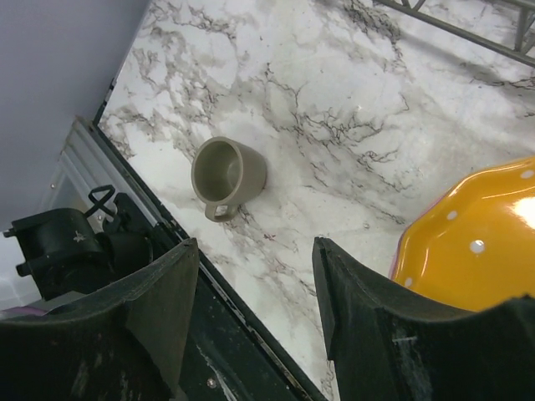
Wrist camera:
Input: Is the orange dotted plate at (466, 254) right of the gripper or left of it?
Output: right
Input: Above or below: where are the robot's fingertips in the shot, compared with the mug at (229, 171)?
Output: below
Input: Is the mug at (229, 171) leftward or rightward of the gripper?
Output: left
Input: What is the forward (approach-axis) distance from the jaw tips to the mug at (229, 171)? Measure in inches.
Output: 7.0 inches
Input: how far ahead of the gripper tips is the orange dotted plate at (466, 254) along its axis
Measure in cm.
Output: 2.8 centimeters
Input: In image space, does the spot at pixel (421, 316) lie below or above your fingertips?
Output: below
